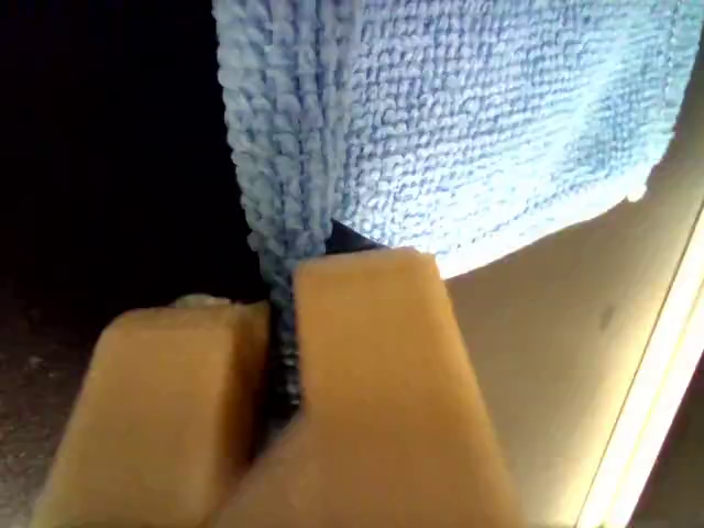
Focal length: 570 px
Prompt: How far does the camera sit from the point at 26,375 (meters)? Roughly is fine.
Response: 0.12 meters

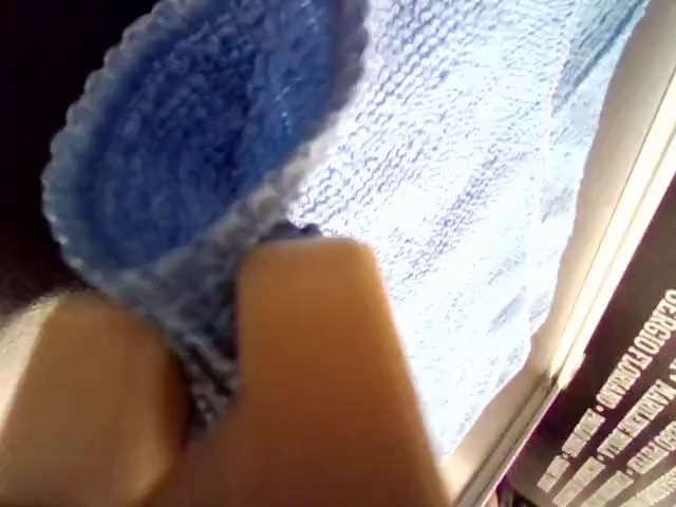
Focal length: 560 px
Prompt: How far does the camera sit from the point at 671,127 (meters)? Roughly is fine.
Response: 0.36 meters

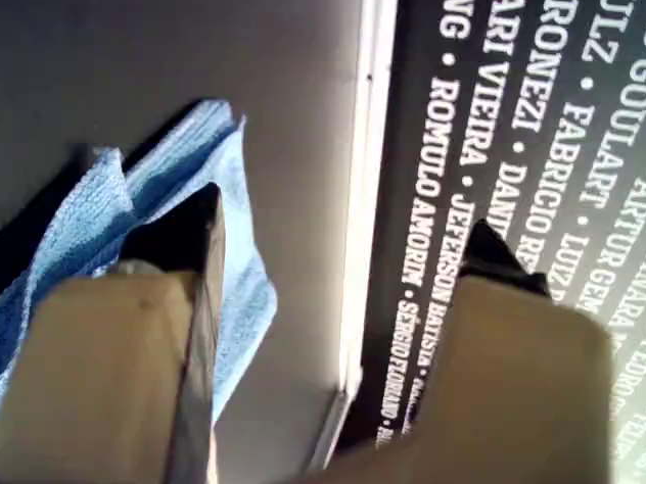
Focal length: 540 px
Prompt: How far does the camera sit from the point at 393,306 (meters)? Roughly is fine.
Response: 0.81 meters

